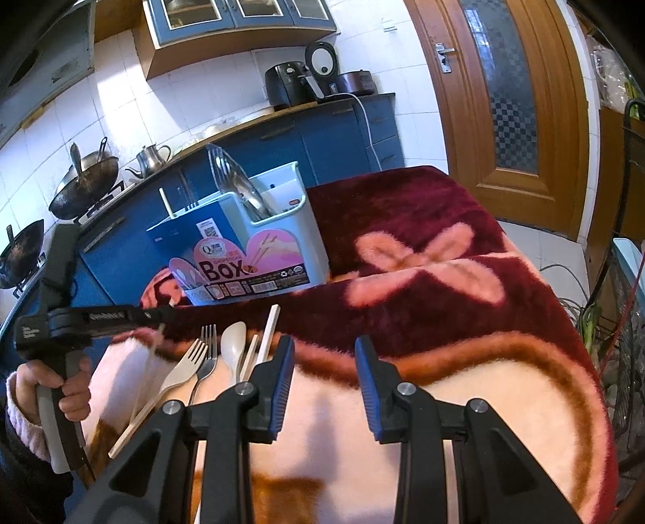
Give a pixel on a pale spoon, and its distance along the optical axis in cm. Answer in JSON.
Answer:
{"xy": [234, 346], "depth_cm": 20.2}

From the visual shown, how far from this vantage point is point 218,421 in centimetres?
6.0

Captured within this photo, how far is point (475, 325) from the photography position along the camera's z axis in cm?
15.3

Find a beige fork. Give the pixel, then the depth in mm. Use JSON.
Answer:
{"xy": [181, 369], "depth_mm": 206}

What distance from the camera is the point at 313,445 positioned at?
5.00 inches

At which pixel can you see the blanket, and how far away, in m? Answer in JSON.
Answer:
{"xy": [423, 282], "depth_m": 0.203}

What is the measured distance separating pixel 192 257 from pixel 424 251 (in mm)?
253

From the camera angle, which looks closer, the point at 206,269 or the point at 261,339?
the point at 261,339

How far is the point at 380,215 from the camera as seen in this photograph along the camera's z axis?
0.323 m

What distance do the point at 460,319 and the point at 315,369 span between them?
0.377 ft

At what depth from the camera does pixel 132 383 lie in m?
0.207

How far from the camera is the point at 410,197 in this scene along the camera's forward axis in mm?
341

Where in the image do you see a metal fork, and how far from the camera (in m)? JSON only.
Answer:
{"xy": [211, 355], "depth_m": 0.211}

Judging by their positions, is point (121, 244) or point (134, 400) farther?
point (121, 244)

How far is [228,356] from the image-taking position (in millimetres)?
199

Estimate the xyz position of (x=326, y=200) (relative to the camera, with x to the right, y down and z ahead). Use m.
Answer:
(0.005, -0.140, 0.425)

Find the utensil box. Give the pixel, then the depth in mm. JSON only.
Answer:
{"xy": [258, 241], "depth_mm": 222}

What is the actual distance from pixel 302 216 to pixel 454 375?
0.181 metres

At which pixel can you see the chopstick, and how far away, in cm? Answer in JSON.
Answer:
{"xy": [134, 412], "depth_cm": 17.3}

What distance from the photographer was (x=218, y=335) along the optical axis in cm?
23.1

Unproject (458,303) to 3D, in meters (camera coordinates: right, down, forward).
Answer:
(0.106, 0.019, 0.174)

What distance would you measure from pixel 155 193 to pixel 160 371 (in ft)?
1.825

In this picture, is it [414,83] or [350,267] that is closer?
[350,267]
